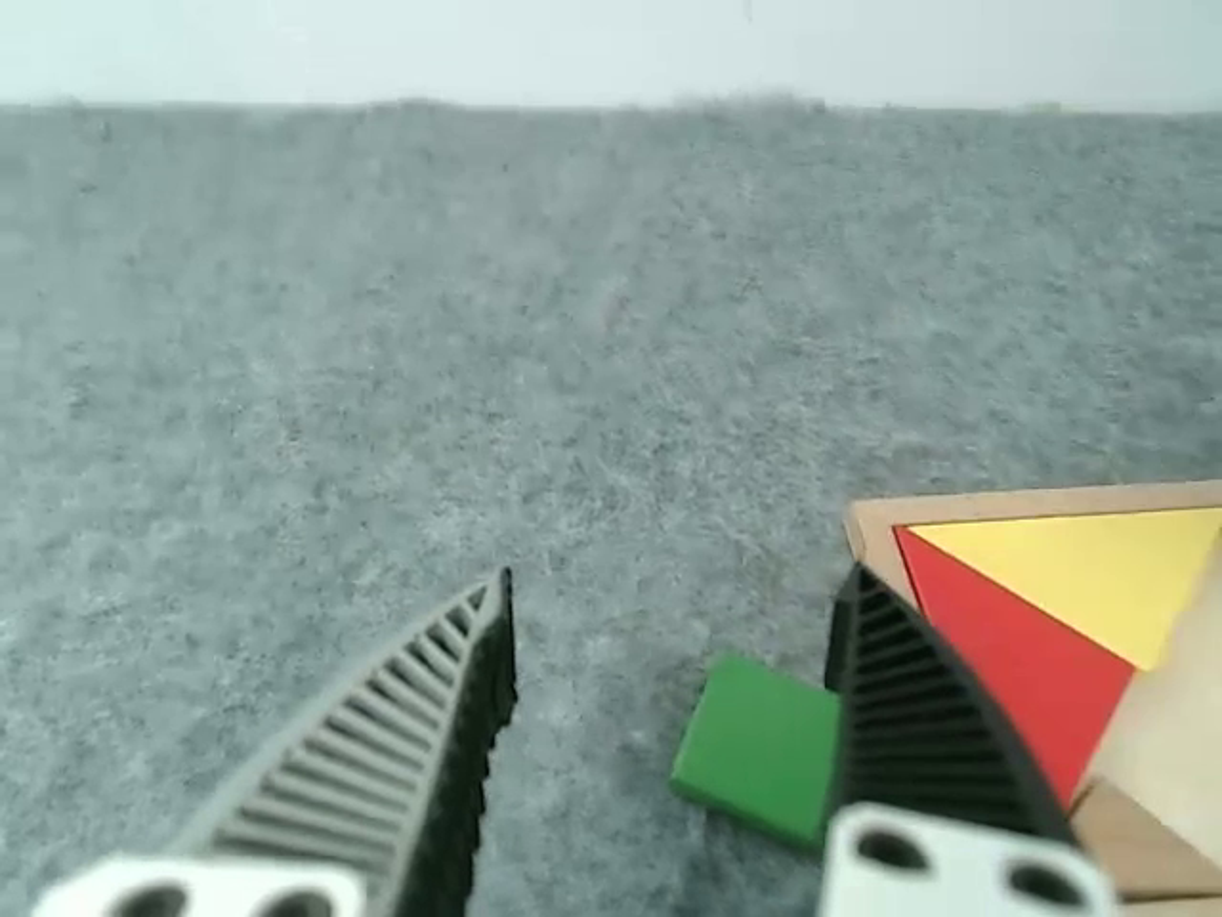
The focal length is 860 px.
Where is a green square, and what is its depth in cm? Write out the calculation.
Location: (762, 751)
Edges: (739, 819), (796, 679)
Size in the image = sqrt((796 - 739)**2 + (819 - 679)**2) = 151 px
Actual size ~ 3.3 cm
Depth = focal length * actual size / size in the image = 860 * 3.3 / 151 = 18.8 cm
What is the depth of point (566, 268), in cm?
27.9
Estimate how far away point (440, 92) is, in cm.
34.5
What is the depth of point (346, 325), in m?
0.26
